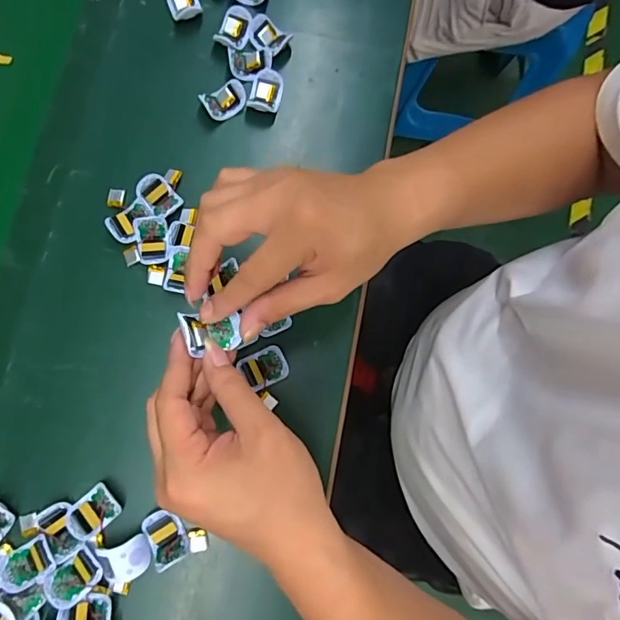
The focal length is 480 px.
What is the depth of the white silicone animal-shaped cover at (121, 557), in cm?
38.2
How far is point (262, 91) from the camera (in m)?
0.463
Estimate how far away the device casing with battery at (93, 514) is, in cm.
39.4
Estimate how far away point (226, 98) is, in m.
0.463
